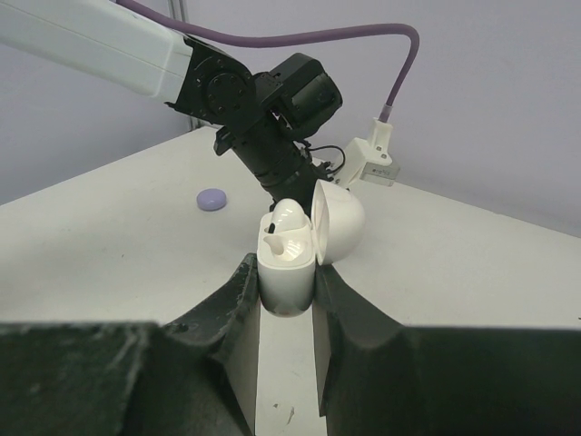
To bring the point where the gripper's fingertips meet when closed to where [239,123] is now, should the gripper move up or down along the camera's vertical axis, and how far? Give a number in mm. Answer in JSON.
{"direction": "up", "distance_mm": 107}

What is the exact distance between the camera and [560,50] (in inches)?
18.24

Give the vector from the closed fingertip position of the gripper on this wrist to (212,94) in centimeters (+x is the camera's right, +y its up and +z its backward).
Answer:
(-6.5, 12.4, -14.8)

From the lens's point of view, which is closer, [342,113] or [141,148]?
[342,113]

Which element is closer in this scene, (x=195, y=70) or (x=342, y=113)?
(x=195, y=70)

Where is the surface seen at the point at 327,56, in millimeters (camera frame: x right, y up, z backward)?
(66, 308, -662)

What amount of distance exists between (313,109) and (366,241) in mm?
239

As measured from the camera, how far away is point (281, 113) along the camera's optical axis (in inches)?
13.50

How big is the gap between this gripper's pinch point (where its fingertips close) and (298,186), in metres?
0.23

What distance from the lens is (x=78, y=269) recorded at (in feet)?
1.54

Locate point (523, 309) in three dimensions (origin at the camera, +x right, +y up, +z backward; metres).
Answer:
(0.273, -0.105, -0.412)

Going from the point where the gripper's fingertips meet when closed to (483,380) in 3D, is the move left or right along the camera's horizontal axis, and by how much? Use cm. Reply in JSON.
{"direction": "right", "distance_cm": 1.8}

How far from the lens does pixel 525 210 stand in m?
0.58

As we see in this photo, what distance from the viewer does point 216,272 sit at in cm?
46.6

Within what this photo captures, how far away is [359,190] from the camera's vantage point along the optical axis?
642 mm

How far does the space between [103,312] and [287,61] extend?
0.35 m

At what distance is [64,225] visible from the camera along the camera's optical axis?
0.55 m

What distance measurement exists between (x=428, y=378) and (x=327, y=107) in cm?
34.3

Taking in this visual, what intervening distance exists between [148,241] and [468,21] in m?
0.57

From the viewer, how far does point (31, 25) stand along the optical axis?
232 millimetres

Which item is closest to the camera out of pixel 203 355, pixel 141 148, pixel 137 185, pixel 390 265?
pixel 203 355

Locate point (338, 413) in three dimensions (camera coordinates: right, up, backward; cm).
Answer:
(1.0, -4.0, -7.3)

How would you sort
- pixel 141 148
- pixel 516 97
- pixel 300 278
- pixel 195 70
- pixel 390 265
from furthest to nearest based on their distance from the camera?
1. pixel 141 148
2. pixel 516 97
3. pixel 390 265
4. pixel 195 70
5. pixel 300 278

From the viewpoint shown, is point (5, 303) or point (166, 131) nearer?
point (5, 303)

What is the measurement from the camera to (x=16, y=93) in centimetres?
63.5

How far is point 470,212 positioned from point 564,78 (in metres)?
0.22

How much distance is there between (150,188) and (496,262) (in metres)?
0.58
